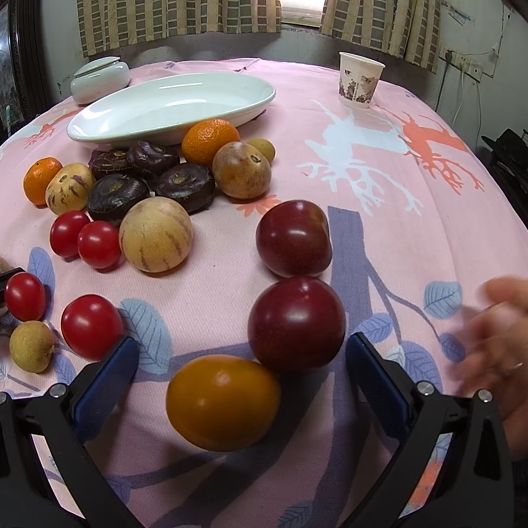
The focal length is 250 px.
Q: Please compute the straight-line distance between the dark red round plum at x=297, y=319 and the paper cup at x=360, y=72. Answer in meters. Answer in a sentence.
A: A straight line from the dark red round plum at x=297, y=319 to the paper cup at x=360, y=72 would be 0.371 meters long.
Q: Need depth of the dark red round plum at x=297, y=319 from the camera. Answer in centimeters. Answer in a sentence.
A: The dark red round plum at x=297, y=319 has a depth from the camera of 8.4 centimeters.
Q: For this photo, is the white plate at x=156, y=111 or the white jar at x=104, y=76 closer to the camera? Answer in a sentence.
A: Between the white plate at x=156, y=111 and the white jar at x=104, y=76, the one more in the foreground is the white plate.
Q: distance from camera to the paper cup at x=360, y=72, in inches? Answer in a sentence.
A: Seen from the camera, the paper cup at x=360, y=72 lies at a depth of 9.8 inches.
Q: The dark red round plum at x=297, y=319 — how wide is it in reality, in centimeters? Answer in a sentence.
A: To fit around the dark red round plum at x=297, y=319, the fingers should spread 3.8 centimeters.
